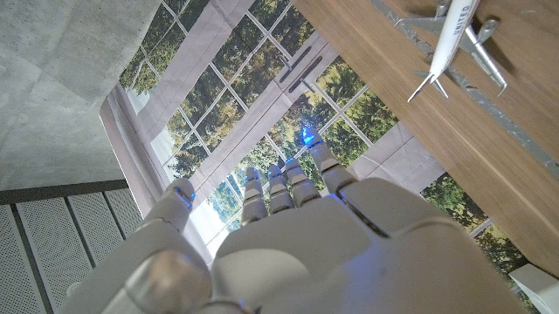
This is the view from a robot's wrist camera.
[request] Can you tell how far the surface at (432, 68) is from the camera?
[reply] 8.8 in
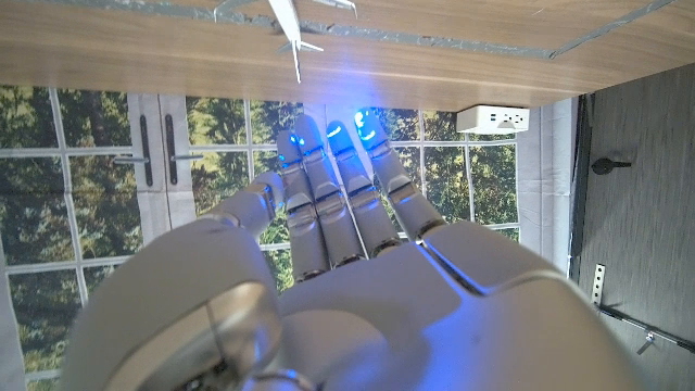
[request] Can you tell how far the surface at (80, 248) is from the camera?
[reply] 18.1 in
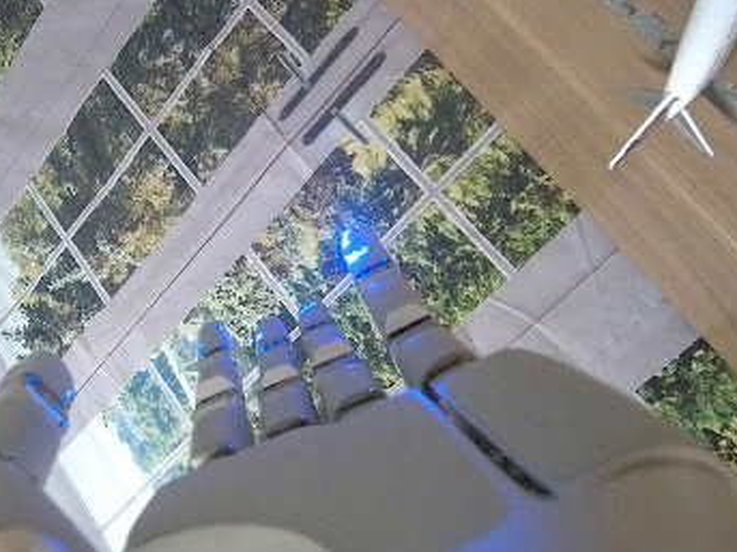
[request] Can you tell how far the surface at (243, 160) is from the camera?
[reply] 23.0 in
